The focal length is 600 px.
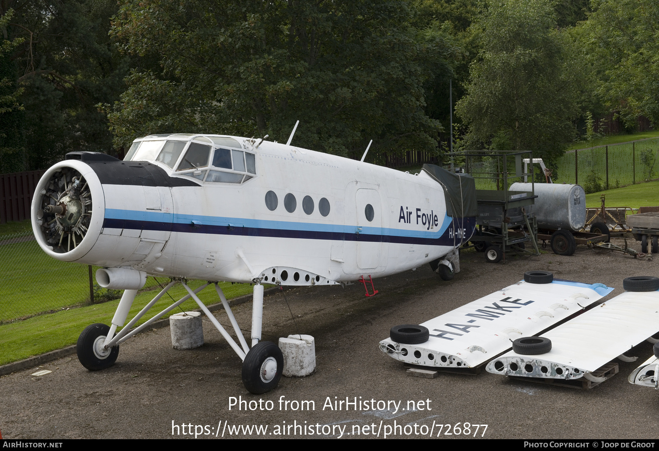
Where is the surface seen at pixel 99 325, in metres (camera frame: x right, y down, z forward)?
(-3.84, 1.67, 9.94)

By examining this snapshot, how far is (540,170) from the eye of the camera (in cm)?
3238

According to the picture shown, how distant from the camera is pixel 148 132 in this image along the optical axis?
1511cm

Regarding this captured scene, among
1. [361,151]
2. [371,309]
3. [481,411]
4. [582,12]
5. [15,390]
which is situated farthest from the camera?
[582,12]

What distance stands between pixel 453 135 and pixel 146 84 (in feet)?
93.9

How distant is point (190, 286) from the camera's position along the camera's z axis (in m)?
16.7

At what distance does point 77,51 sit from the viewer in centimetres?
3397

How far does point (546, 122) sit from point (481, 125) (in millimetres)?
3275

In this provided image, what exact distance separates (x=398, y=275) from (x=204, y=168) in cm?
917

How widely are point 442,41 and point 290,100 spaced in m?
4.89

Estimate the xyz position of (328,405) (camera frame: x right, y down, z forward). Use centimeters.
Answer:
(-1, 245, 809)

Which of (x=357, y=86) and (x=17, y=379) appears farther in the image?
(x=357, y=86)

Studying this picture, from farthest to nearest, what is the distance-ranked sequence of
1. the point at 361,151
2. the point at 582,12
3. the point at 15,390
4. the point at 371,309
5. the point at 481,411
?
the point at 582,12 → the point at 361,151 → the point at 371,309 → the point at 15,390 → the point at 481,411

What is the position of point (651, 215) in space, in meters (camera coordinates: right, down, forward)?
(9.55, -0.30, 17.64)

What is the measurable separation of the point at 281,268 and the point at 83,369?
12.6 ft

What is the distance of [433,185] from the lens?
14250mm

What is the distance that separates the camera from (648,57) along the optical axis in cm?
2638

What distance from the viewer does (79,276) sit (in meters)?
18.9

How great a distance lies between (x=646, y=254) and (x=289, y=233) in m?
12.3

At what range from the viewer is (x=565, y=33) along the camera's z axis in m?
48.2

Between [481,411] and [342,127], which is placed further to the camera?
[342,127]

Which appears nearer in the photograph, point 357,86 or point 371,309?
point 371,309

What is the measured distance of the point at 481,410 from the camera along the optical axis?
25.1 ft
